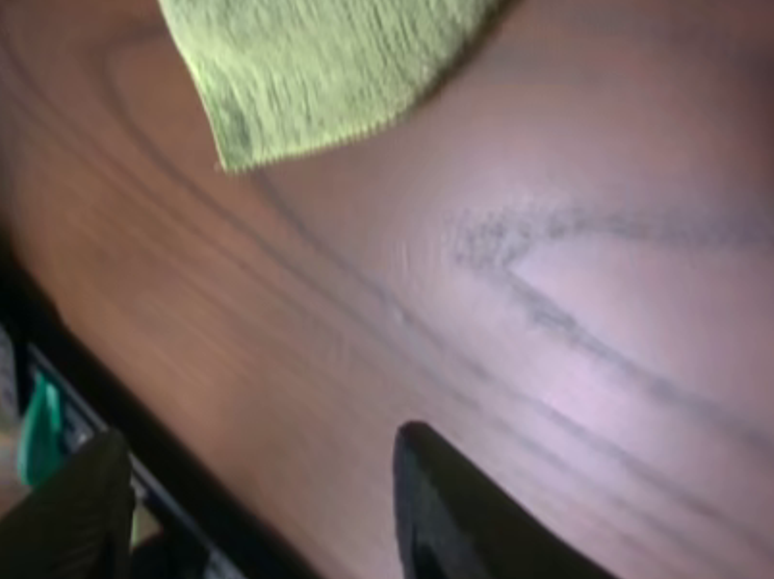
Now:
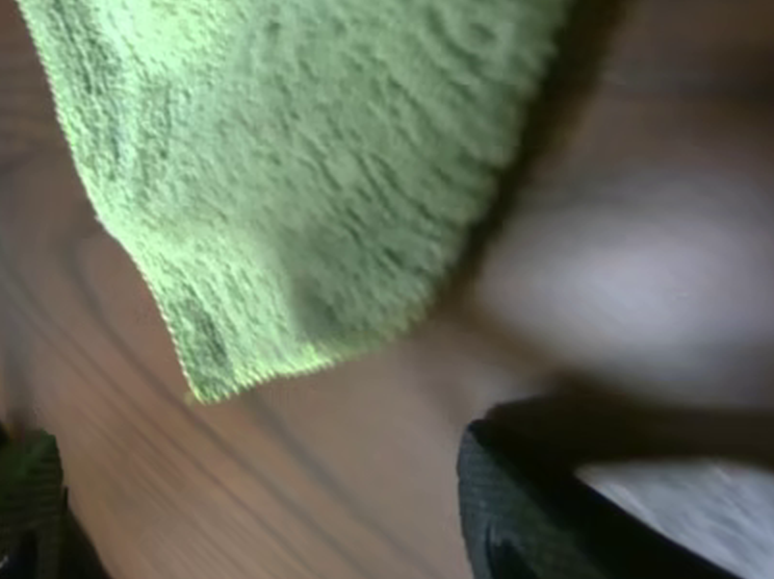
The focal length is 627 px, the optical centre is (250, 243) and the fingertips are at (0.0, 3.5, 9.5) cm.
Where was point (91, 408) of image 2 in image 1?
[87, 189]
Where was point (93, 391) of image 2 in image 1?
[96, 176]
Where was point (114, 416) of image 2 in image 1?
[115, 195]
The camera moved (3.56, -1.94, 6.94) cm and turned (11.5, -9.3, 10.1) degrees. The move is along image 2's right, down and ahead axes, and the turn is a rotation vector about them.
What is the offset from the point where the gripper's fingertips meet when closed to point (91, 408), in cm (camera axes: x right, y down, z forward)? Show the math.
Same point in image 1: (87, 189)
Lens distortion: small
With the camera's turn undone = (87, 189) rotated by (-11.5, 9.3, -10.1) degrees = (195, 335)
Disparity in x = 195 − 91 = 104 px
Pixels from centre = 195 − 250 = -55 px
Depth = (focal length × move right − pixels from centre × move ahead) / disparity = (627 × 3.56 − (-55) × 6.94) / 104 = (2232.12 − (-381.7)) / 104 = 2613.82 / 104 = 25.1 cm
Right of the camera = (x − centre x) × depth / focal length = (91 − 250) × 25.1 / 627 = -6.4 cm
Down from the camera = (y − centre y) × depth / focal length = (408 − 243) × 25.1 / 627 = 6.6 cm
From the fingertips = (right, down, depth) − fingertips = (-6.4, 6.6, 25.1) − (0.0, 3.5, 9.5) = (-6.4, 3.1, 15.6) cm
Between the fingers? no
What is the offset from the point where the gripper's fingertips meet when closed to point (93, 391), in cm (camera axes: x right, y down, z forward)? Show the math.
Same point in image 1: (96, 176)
Lens distortion: small
With the camera's turn undone = (96, 176) rotated by (-11.5, 9.3, -10.1) degrees = (202, 321)
Disparity in x = 202 − 93 = 109 px
Pixels from centre = 202 − 250 = -48 px
Depth = (focal length × move right − pixels from centre × move ahead) / disparity = (627 × 3.56 − (-48) × 6.94) / 109 = (2232.12 − (-333.12)) / 109 = 2565.24 / 109 = 23.5 cm
Right of the camera = (x − centre x) × depth / focal length = (93 − 250) × 23.5 / 627 = -5.9 cm
Down from the camera = (y − centre y) × depth / focal length = (391 − 243) × 23.5 / 627 = 5.5 cm
From the fingertips = (right, down, depth) − fingertips = (-5.9, 5.5, 23.5) − (0.0, 3.5, 9.5) = (-5.9, 2.0, 14.0) cm
Between the fingers? no
